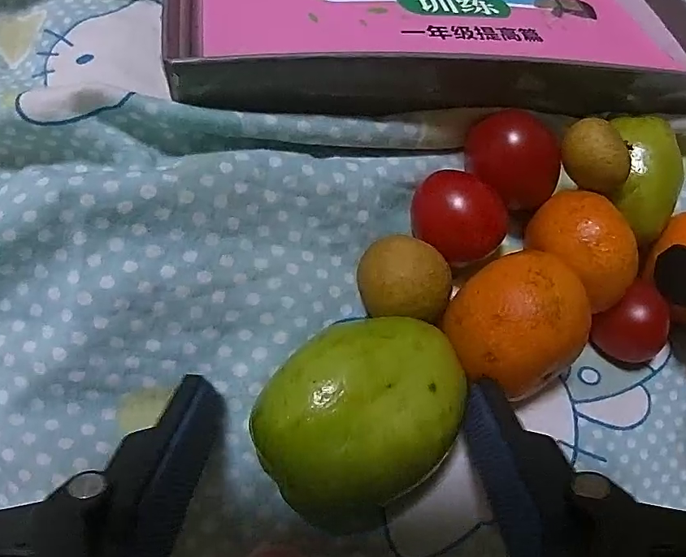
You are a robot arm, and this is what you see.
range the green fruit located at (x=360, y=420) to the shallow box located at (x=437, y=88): 96 mm
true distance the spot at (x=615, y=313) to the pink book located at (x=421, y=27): 125 mm
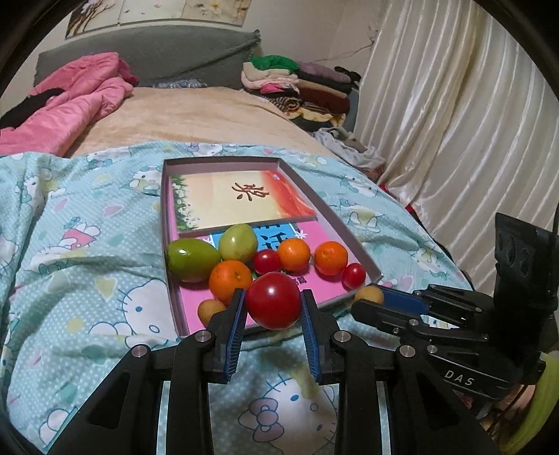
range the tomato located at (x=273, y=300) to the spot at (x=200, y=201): 224 mm
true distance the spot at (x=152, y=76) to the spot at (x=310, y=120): 1371 mm
